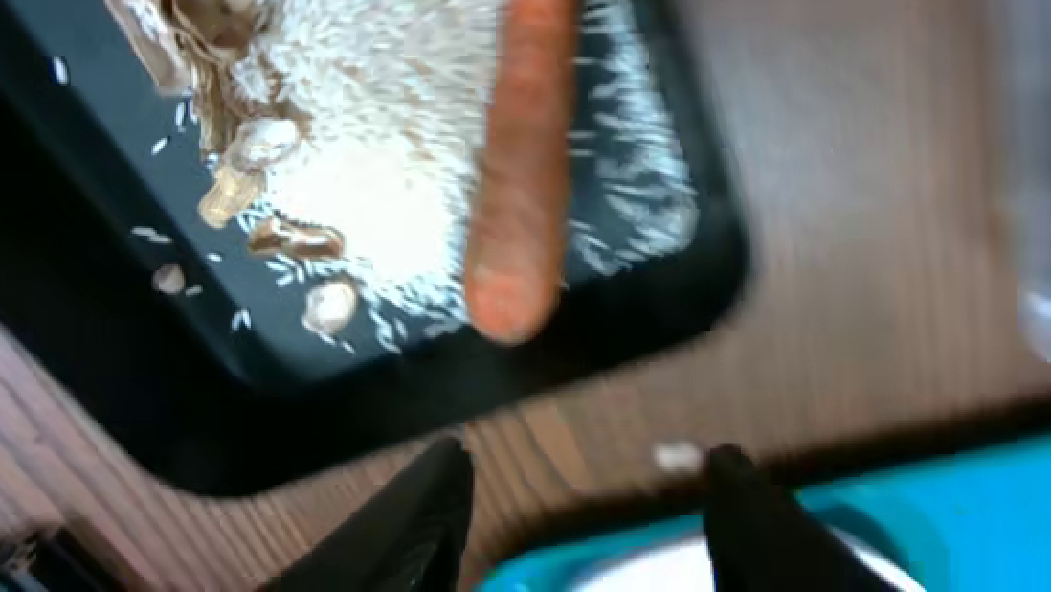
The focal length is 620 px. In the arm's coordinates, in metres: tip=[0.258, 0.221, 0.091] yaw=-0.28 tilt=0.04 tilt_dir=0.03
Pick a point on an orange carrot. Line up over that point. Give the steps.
Orange carrot: at (521, 154)
Where the gripper would land: (574, 231)
Gap right in the picture ~ -0.013 m
Gap up in the picture ~ 0.023 m
Picture right, in the arm's axes = (cos(yaw), sin(yaw)) = (cos(-0.28), sin(-0.28)) = (0.961, -0.276)
Picture up, in the arm's axes = (-sin(yaw), cos(yaw)) = (0.276, 0.961)
Move = gap right * picture right + gap up * picture up = -0.013 * (0.961, -0.276) + 0.023 * (0.276, 0.961) = (-0.006, 0.026) m
Target = tip + move = (0.258, 0.221) + (-0.006, 0.026) = (0.252, 0.247) m
Distance to move = sqrt((-0.006)**2 + 0.026**2) = 0.027 m
Lined up before moving (within 0.02 m)? 0.027 >= 0.02, so no
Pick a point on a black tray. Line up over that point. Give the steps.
Black tray: at (90, 343)
Where the gripper would land: (574, 231)
Gap right in the picture ~ -0.136 m
Gap up in the picture ~ -0.029 m
Picture right, in the arm's axes = (cos(yaw), sin(yaw)) = (cos(-0.28), sin(-0.28)) = (0.961, -0.276)
Picture up, in the arm's axes = (-sin(yaw), cos(yaw)) = (0.276, 0.961)
Move = gap right * picture right + gap up * picture up = -0.136 * (0.961, -0.276) + (-0.029) * (0.276, 0.961) = (-0.139, 0.010) m
Target = tip + move = (0.258, 0.221) + (-0.139, 0.010) = (0.119, 0.231) m
Distance to move = sqrt((-0.139)**2 + 0.010**2) = 0.139 m
Lined up before moving (within 0.02 m)? 0.139 >= 0.02, so no
